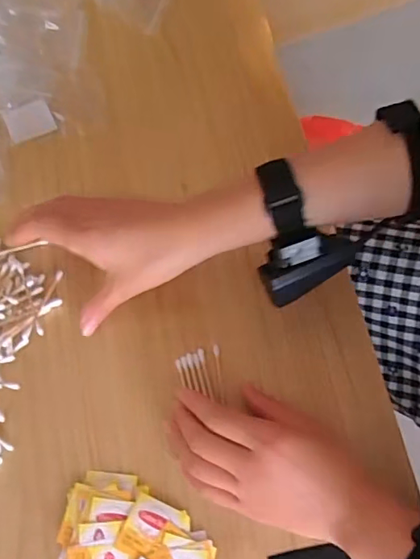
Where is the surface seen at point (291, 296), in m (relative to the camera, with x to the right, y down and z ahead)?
(0.062, 0.016, 0.379)

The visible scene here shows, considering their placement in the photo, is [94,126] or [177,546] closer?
[177,546]

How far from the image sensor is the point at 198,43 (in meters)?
0.555

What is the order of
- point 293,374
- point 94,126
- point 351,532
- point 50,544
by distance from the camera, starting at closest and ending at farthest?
point 351,532 → point 50,544 → point 293,374 → point 94,126

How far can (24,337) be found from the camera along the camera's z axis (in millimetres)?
397

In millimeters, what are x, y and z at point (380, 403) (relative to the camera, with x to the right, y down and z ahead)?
(134, 99, 381)

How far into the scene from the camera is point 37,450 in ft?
1.210

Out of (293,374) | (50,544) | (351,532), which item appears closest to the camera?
(351,532)

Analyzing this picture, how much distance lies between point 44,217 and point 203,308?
13.9 centimetres

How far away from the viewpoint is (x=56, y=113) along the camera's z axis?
0.509 m

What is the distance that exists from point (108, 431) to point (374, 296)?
0.267 metres

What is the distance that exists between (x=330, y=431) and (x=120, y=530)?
6.63 inches

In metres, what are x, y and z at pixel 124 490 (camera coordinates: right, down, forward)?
(-0.063, 0.157, 0.352)

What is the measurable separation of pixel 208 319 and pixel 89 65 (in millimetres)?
295

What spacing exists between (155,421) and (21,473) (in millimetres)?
108

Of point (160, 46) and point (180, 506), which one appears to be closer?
point (180, 506)

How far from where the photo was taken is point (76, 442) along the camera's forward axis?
14.62 inches

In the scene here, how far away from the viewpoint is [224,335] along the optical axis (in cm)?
40.6

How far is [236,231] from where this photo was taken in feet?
1.192

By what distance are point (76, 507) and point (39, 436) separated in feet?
0.204

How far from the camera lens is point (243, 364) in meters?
0.398

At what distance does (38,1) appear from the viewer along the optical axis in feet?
1.819

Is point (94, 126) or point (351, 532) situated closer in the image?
point (351, 532)
